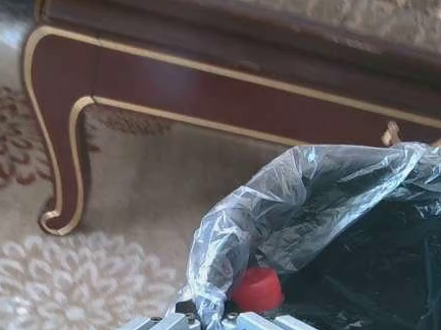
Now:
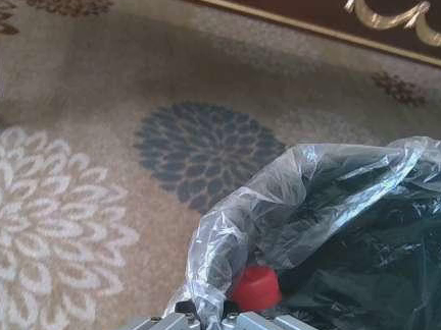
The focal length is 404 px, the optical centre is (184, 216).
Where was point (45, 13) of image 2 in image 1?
[121, 134]
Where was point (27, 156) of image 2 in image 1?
[108, 257]
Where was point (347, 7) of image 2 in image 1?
[384, 142]
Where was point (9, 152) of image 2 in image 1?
[94, 253]
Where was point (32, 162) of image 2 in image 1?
[112, 262]
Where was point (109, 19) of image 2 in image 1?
[173, 137]
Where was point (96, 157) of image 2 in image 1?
[165, 258]
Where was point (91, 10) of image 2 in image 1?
[157, 130]
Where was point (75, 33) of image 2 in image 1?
[144, 149]
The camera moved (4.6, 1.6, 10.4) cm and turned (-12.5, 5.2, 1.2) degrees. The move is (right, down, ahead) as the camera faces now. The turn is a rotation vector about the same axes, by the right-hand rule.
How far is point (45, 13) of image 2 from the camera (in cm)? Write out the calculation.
Same point in image 1: (121, 134)
Lens distortion: small
With the camera's turn undone = (121, 134) rotated by (12.5, -5.2, -1.2) degrees = (74, 36)
Shift in x = 74 - 45 = 29 px
Pixels from centre = 74 - 184 = -110 px
Depth = (focal length * move right - pixels from centre * move ahead) / shift = (404 * 4.6 - (-110) * 10.4) / 29 = (1858.4 - (-1144)) / 29 = 3002.4 / 29 = 103.5 cm
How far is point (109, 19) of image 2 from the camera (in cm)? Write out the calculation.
Same point in image 1: (173, 137)
Lens distortion: small
With the camera's turn undone = (173, 137) rotated by (12.5, -5.2, -1.2) degrees = (131, 39)
Shift in x = 131 - 109 = 22 px
Pixels from centre = 131 - 184 = -53 px
Depth = (focal length * move right - pixels from centre * move ahead) / shift = (404 * 4.6 - (-53) * 10.4) / 22 = (1858.4 - (-551.2)) / 22 = 2409.6 / 22 = 109.5 cm
